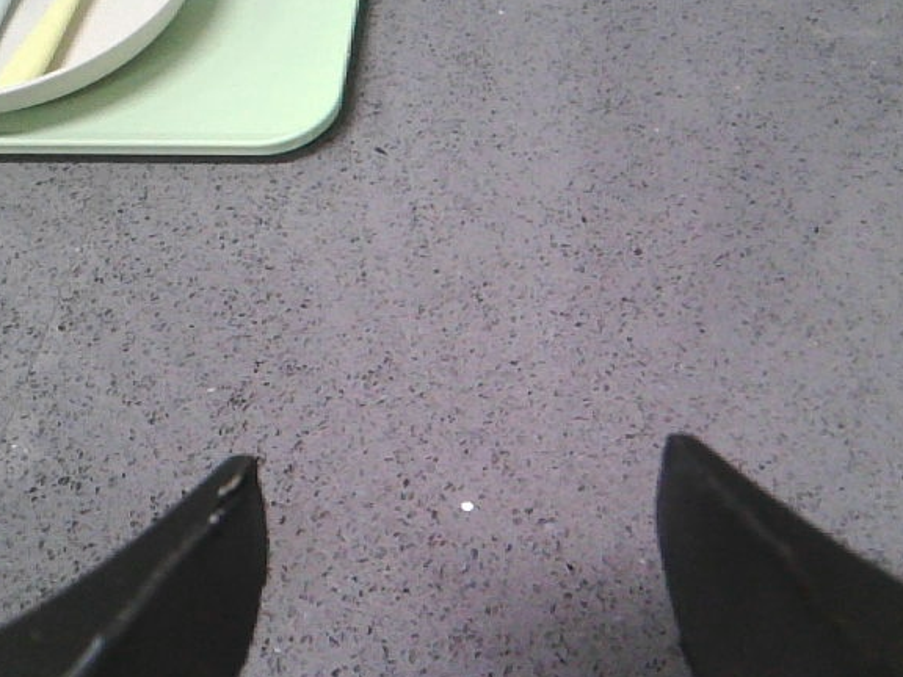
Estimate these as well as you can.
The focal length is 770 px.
Which one is less far from the gripper tips: the yellow fork @ (65, 5) or the tray @ (256, 76)?
Answer:
The tray
What depth would a depth sensor at the camera report for the speckled cream-pink plate @ (130, 5)? Roughly is fine.
Answer:
419 mm
What's the planar correction from the current tool axis to the speckled cream-pink plate @ (130, 5)? Roughly is fine.
Answer:
Left by 179 mm, up by 68 mm
